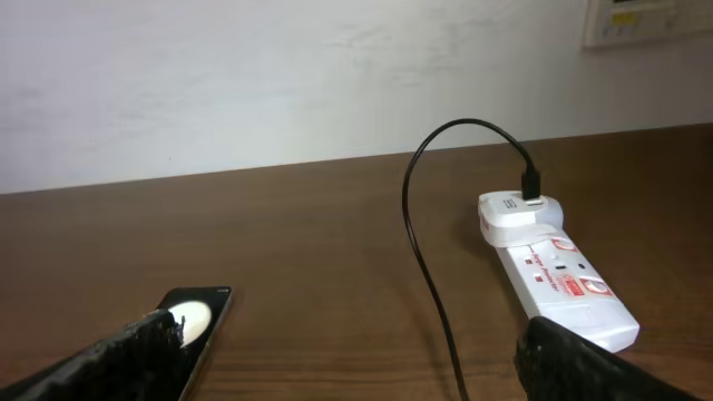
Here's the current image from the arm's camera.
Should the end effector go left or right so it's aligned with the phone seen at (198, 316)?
It's left for the phone seen at (198, 316).

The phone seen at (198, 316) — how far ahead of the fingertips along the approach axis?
182 mm forward.

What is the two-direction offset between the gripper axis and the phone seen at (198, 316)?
Move 142 mm left and 163 mm down.

